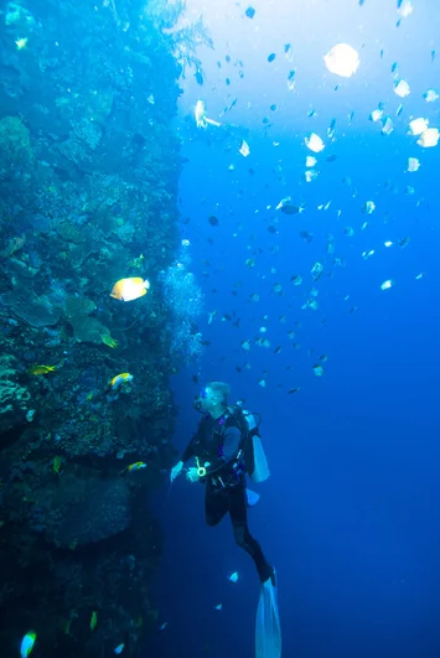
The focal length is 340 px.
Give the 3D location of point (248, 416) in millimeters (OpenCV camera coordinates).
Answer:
(520, 1611, 6121)

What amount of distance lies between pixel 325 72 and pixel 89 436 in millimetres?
37808

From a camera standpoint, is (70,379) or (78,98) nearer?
(70,379)

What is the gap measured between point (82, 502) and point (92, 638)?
3.19 metres

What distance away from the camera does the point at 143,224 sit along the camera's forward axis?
34.1 ft

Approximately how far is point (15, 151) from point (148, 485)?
9289 mm

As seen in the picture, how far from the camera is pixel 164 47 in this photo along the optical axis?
44.2 ft

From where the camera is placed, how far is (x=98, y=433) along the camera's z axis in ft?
22.6

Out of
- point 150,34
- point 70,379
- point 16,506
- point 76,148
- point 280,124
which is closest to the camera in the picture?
point 16,506

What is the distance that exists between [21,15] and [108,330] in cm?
910

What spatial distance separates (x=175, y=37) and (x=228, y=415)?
51.9 ft

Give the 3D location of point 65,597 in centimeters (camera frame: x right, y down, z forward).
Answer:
(-305, 530, 652)

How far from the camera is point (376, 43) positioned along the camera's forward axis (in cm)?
2611

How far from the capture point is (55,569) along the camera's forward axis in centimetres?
654

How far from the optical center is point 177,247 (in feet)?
44.4

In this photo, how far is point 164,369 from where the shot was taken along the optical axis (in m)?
10.2

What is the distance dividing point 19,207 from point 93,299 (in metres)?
2.63

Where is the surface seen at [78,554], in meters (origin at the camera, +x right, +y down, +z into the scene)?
(-2.97, 4.75, 6.99)

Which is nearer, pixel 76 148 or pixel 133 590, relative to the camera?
pixel 133 590

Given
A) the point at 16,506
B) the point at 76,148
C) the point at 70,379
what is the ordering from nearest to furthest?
the point at 16,506
the point at 70,379
the point at 76,148

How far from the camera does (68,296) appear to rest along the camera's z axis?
290 inches

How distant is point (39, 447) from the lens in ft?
20.6

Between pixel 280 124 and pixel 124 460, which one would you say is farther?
pixel 280 124
